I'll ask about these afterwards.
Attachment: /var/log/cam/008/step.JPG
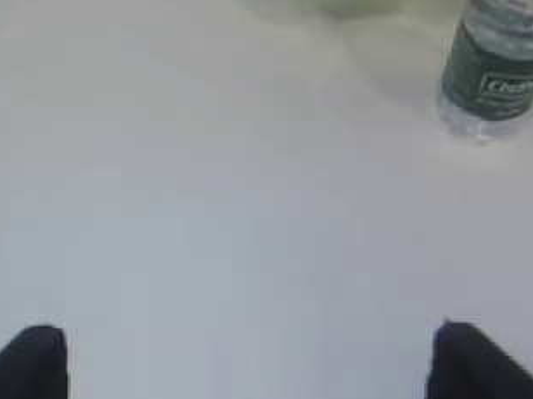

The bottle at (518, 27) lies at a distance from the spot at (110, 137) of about 26.1 cm.
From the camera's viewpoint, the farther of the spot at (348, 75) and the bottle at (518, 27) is the spot at (348, 75).
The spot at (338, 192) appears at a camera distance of 53.8 cm.
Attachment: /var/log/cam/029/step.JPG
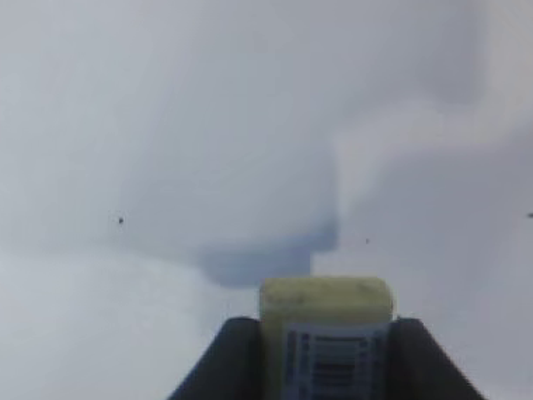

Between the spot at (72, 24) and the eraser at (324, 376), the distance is 8.6 cm.
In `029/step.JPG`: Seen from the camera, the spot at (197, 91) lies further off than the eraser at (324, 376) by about 3.8 cm.
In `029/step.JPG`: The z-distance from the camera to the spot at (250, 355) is 10.5 cm.
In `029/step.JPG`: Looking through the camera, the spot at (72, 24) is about 14.1 cm away.
